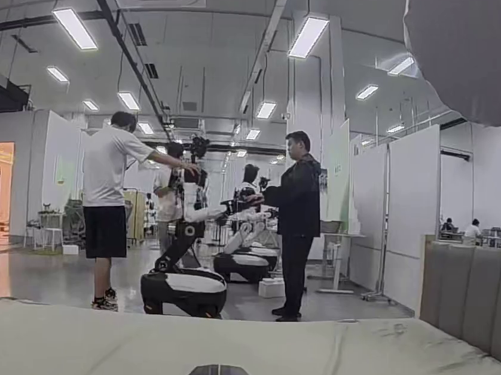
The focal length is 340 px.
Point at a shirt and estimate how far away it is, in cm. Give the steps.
Pixel: (109, 148)
Edge pixels: (86, 206), (127, 131)
Span in the image = sqrt((127 - 86)**2 + (206 - 131)**2) = 85 px
True span ~ 68.7 cm
Depth = focal length * true span / span in the image = 340 * 68.7 / 85 = 274.8 cm
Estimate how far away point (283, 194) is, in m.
2.759
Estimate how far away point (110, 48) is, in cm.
708.2
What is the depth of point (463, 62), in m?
1.140
